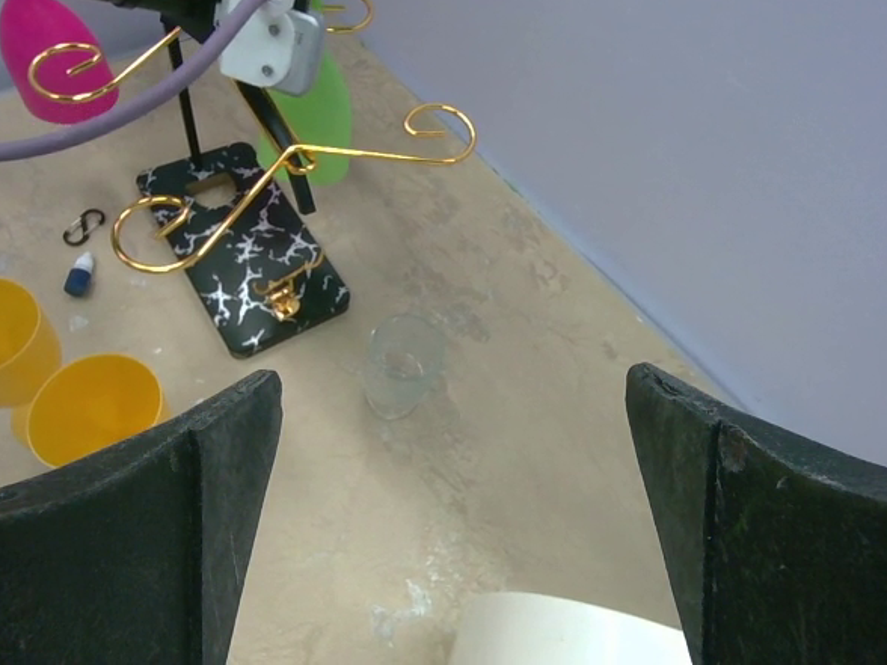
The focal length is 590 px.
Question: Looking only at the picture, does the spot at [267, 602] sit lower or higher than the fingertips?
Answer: lower

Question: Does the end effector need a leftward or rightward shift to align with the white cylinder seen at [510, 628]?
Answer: right

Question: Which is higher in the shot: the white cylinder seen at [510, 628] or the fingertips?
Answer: the fingertips

